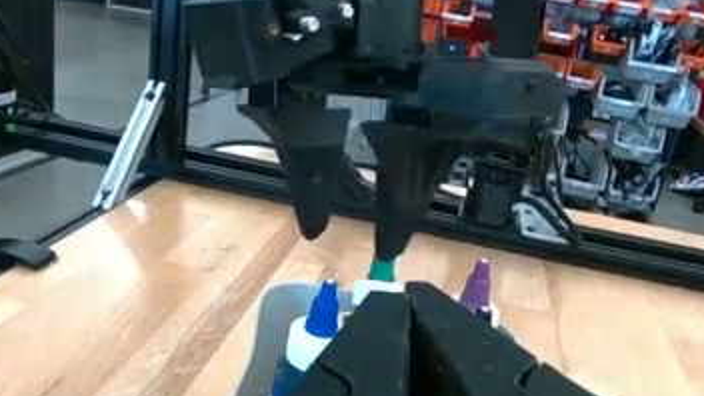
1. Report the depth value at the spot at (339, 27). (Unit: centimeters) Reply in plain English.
That's 26.3 cm.
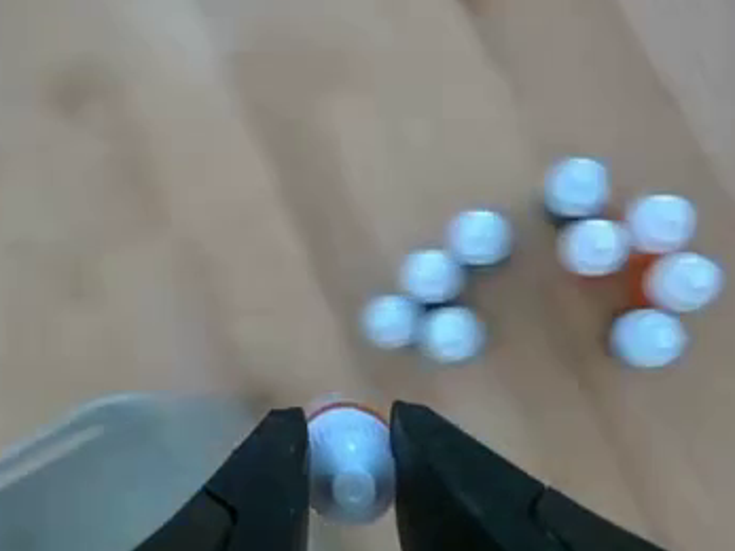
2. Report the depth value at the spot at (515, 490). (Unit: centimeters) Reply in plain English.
That's 7.6 cm.
